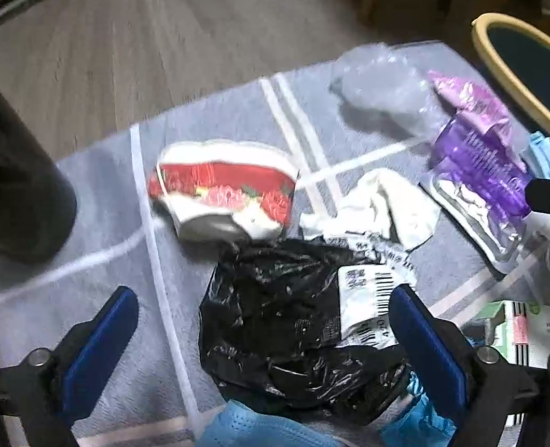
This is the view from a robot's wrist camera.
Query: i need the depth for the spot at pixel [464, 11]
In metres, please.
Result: 0.801 metres
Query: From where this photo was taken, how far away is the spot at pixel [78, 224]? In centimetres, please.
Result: 20.1 centimetres
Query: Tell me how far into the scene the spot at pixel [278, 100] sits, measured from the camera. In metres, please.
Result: 0.249 metres
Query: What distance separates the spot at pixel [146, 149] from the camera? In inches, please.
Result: 8.7 inches
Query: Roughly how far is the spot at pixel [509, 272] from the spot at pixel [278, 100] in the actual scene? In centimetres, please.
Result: 22.7 centimetres
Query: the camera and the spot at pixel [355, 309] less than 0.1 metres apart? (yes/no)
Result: no
